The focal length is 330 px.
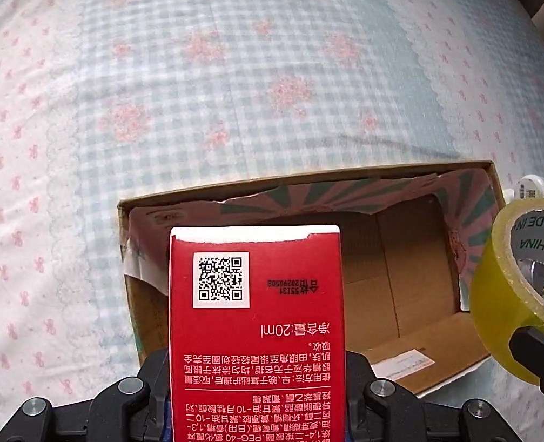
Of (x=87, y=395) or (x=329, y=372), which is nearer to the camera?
(x=329, y=372)

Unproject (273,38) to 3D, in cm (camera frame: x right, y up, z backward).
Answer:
(0.4, 21.4, -34.8)

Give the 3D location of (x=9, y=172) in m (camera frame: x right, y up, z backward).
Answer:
(-0.276, 0.057, -0.270)

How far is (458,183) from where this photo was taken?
29.8 centimetres

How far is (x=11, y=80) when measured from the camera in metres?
0.28

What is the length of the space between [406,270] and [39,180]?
0.39 meters

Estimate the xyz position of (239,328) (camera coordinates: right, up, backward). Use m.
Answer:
(-0.007, -0.024, -0.072)

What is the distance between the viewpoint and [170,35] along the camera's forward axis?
1.076 feet

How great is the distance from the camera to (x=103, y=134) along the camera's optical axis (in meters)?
0.29

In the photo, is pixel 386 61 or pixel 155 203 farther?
pixel 386 61

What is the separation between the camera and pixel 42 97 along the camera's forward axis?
0.29m

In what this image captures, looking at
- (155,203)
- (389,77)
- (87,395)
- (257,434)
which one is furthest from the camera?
(389,77)

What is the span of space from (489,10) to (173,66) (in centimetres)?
61.2

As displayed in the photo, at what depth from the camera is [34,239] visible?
264mm

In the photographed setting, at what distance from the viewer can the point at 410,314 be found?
1.037 ft

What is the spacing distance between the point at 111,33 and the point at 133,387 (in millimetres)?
393

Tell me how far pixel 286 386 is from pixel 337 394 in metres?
0.01

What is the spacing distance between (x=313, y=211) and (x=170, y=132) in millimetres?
156

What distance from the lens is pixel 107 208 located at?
0.28 metres

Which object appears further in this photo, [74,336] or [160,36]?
[160,36]

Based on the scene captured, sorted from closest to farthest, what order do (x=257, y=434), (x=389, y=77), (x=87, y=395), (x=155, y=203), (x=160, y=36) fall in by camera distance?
(x=257, y=434), (x=155, y=203), (x=87, y=395), (x=160, y=36), (x=389, y=77)

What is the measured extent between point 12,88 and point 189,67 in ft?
0.73

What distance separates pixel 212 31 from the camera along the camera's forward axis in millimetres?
337
